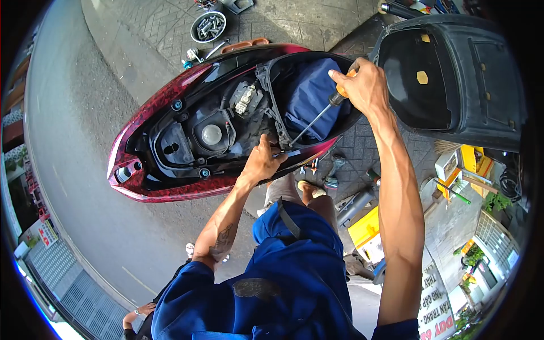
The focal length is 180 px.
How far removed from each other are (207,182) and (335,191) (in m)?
1.191

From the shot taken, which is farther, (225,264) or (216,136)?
(225,264)

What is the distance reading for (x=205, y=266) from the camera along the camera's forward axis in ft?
0.985

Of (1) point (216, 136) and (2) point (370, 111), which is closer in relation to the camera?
(2) point (370, 111)

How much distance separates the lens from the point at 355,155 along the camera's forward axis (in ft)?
4.065

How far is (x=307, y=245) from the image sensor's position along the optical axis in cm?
37.8

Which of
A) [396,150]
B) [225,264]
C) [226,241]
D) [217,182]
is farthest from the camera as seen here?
[225,264]

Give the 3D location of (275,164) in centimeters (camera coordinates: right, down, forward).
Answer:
(1.8, 0.1, 39.4)

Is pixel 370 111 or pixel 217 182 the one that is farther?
pixel 217 182

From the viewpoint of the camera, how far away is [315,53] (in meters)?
0.520

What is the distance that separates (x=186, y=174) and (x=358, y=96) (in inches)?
18.08

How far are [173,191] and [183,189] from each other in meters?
0.029

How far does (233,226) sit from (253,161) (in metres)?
0.159

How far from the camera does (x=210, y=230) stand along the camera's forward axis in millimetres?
365

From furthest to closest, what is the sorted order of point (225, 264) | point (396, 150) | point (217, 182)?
1. point (225, 264)
2. point (217, 182)
3. point (396, 150)

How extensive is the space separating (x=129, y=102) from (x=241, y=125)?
5.464ft

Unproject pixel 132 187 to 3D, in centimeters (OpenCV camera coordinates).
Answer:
(-37.5, 6.5, 37.8)

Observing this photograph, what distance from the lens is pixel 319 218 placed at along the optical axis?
0.507 meters

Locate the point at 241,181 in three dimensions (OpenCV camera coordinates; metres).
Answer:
(-0.054, 0.037, 0.374)

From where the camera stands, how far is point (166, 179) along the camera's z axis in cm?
45.0

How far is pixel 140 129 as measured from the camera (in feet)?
1.351

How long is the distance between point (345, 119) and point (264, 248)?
1.607ft

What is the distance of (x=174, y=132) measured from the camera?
437 millimetres
